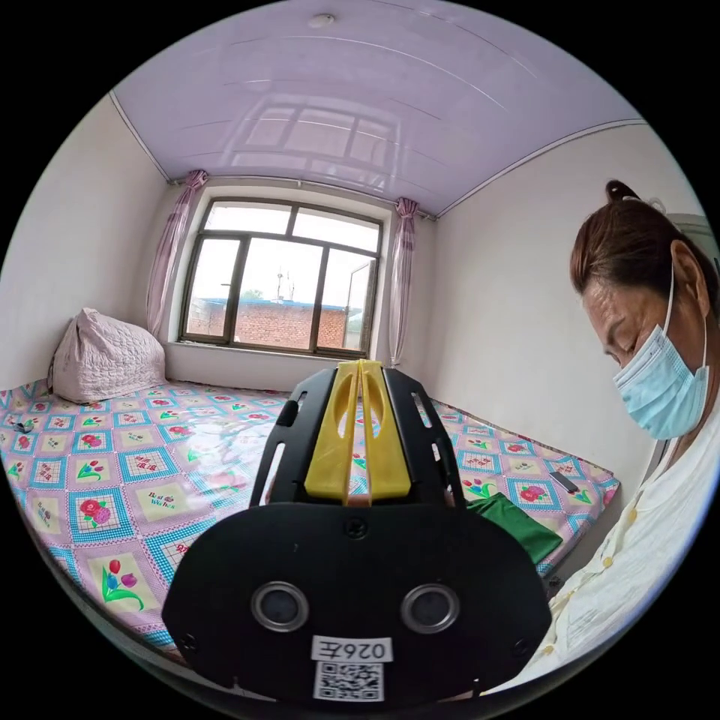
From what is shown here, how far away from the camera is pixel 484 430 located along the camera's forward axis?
6.651 ft

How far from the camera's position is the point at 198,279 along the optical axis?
212.7cm

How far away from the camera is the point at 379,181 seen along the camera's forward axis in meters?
2.060

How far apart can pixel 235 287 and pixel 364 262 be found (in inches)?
71.10

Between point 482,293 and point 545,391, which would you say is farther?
point 482,293

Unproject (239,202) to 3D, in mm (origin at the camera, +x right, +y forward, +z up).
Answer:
(-1683, 2057, 2247)

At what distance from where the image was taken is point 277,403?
215.1 centimetres

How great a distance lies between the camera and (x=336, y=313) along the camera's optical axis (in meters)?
2.828

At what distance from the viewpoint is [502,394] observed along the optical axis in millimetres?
1884

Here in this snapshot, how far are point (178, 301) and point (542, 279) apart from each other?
4.115 meters

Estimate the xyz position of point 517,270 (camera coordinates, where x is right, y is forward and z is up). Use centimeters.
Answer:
(161.0, 169.4, 99.4)

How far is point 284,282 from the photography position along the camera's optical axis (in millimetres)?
2509

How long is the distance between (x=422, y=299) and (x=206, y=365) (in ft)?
9.960

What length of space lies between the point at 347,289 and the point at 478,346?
1.856 metres

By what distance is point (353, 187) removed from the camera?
2198 millimetres

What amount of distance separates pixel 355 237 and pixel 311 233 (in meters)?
0.629

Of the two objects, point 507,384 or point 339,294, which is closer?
point 507,384

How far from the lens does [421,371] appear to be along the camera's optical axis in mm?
3040

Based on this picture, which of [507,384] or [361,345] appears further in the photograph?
[361,345]

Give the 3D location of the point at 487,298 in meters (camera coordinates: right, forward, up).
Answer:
(1.415, 2.059, 0.770)

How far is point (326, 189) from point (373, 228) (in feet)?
2.902
